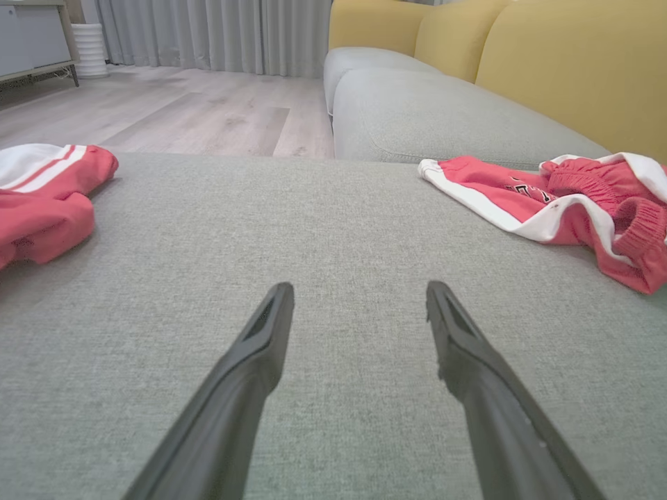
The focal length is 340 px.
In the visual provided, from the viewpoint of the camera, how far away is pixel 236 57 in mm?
3319

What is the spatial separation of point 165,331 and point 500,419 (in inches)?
6.50

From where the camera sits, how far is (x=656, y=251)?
19.6 cm

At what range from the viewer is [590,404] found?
14.9 centimetres

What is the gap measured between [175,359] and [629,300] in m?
0.27

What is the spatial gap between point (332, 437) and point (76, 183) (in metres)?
0.27

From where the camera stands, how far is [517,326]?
0.18 m

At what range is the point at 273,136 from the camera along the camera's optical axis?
1725 millimetres

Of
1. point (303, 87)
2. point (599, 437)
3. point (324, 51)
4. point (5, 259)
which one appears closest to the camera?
point (599, 437)

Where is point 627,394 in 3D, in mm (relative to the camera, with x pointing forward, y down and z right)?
(153, 73, 148)

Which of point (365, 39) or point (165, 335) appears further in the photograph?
point (365, 39)

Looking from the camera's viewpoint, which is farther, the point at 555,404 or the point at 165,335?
the point at 165,335

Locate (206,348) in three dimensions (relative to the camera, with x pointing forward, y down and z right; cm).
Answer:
(16.9, 4.9, -6.2)

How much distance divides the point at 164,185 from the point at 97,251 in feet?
0.36

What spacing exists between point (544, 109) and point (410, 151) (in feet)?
2.20

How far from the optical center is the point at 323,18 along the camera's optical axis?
10.369 feet

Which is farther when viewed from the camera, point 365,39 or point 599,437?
point 365,39

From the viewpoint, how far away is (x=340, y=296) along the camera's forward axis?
199 millimetres

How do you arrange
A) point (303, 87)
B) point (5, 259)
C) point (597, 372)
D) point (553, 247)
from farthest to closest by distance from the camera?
point (303, 87) > point (553, 247) > point (5, 259) > point (597, 372)

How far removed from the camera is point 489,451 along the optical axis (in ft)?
0.20

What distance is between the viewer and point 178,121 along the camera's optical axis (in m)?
1.85

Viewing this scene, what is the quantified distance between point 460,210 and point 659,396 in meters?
0.18

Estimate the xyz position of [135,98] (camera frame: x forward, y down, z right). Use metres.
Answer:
(2.205, -0.945, -1.225)
